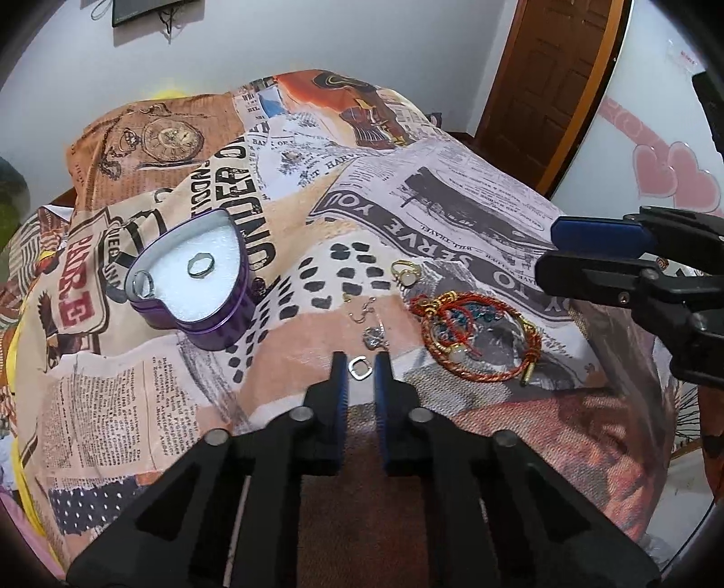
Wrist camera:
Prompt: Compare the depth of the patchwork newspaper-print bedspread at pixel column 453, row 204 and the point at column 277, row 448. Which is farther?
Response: The patchwork newspaper-print bedspread at pixel column 453, row 204.

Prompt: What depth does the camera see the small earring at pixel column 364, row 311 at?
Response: Around 14 cm.

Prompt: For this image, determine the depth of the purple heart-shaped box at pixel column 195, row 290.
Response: Around 16 cm.

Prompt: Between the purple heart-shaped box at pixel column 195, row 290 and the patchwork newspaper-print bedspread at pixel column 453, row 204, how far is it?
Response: Around 23 cm.

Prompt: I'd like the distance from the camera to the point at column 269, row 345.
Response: Around 13 cm.

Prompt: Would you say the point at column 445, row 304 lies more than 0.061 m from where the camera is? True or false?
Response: True.

